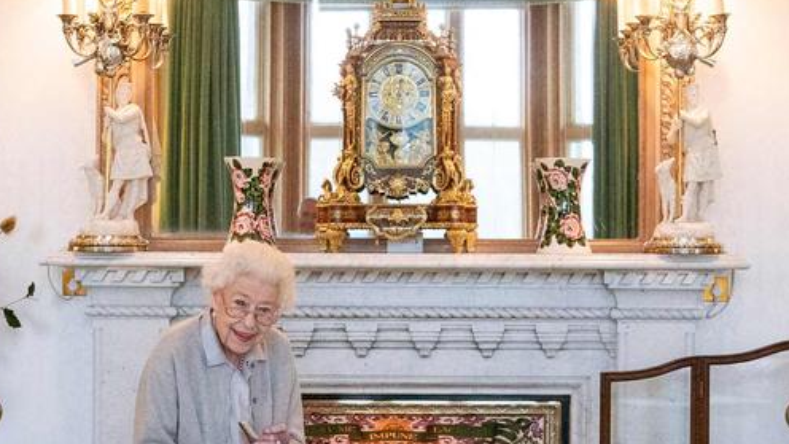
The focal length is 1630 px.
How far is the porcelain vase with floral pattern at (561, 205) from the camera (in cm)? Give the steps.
Opposite edges: (560, 157), (562, 253)
Physical size ≈ 33.8 cm
Size in pixels = √((562 − 560)² + (253 − 157)²) = 96 px
Distance = focal length × physical size ÷ size in pixels = 1630 × 33.8 ÷ 96 = 573.9 cm
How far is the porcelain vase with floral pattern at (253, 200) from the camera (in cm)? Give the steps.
Opposite edges: (257, 159), (256, 241)
Physical size ≈ 28.9 cm
Size in pixels = √((257 − 256)² + (241 − 159)²) = 82 px
Distance = focal length × physical size ÷ size in pixels = 1630 × 28.9 ÷ 82 = 574.5 cm
